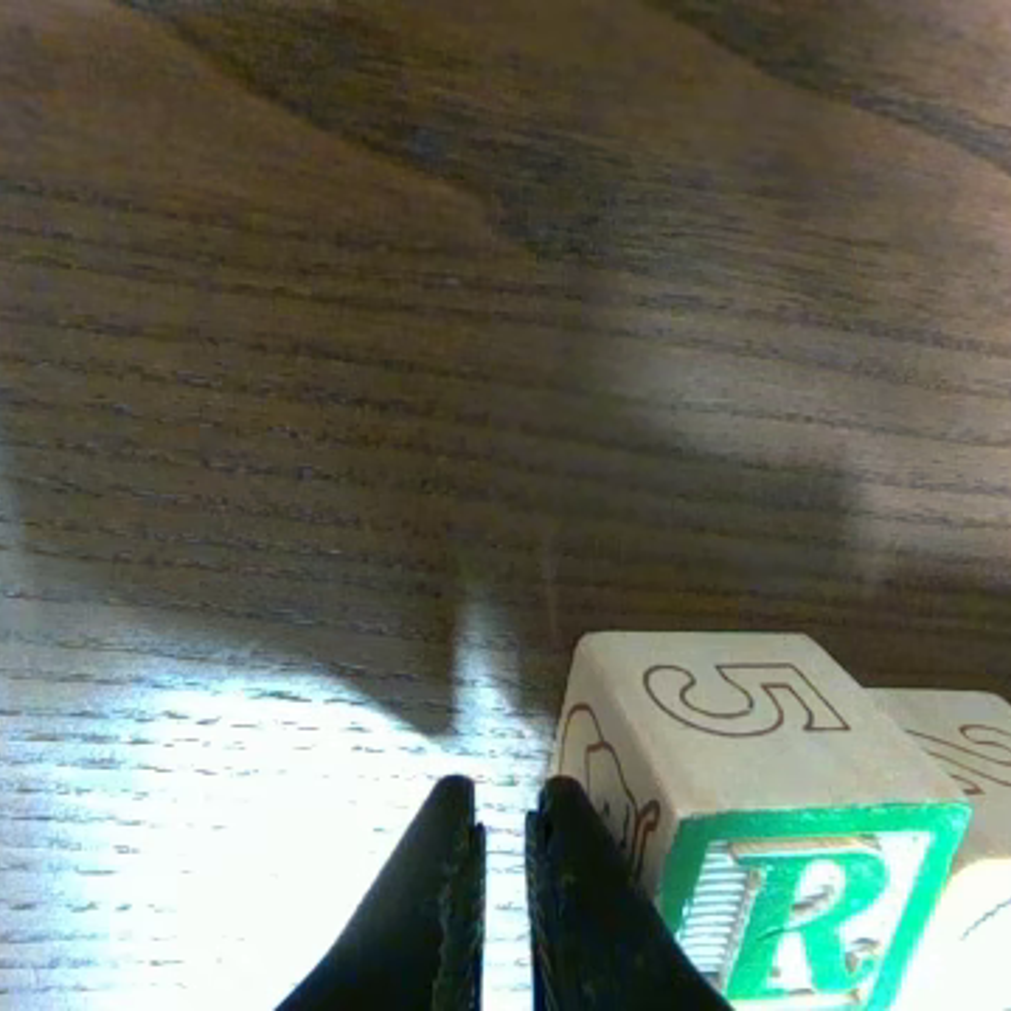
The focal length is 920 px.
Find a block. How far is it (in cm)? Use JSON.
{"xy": [782, 813], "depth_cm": 7.8}
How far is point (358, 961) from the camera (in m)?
0.062
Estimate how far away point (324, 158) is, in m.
0.079
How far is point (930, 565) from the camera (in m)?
0.110
